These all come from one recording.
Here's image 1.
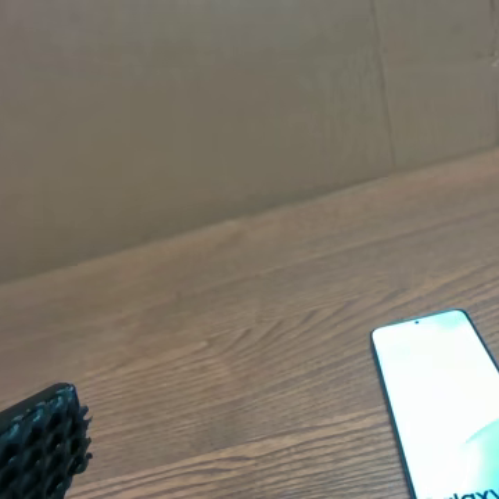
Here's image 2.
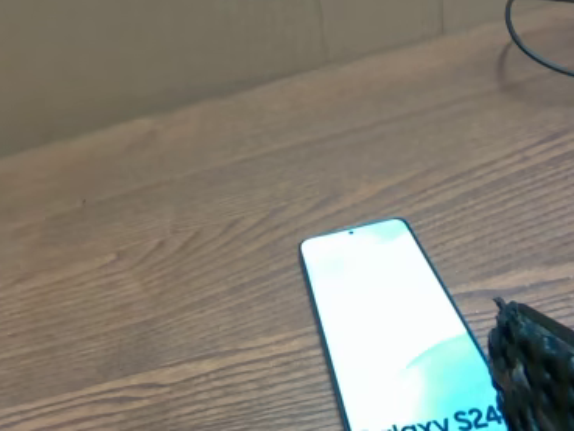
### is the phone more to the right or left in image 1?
right

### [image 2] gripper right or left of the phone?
left

